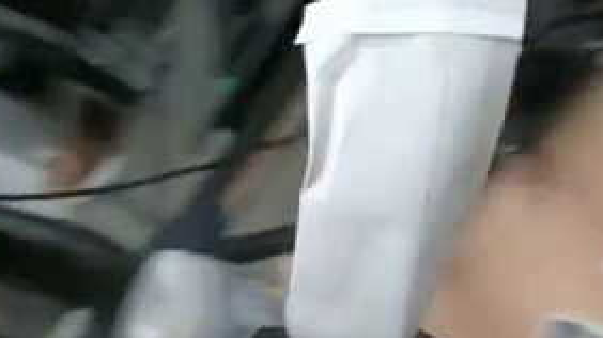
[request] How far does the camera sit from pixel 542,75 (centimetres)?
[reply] Approximately 56.5 centimetres
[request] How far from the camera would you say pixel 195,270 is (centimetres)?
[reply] Approximately 53.7 centimetres
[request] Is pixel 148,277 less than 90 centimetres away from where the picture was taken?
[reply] Yep
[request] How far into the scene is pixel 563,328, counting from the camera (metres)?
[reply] Approximately 0.474 metres
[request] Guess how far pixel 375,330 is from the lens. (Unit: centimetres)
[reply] Approximately 9.7 centimetres
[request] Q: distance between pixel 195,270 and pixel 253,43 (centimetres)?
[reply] Approximately 59.5 centimetres
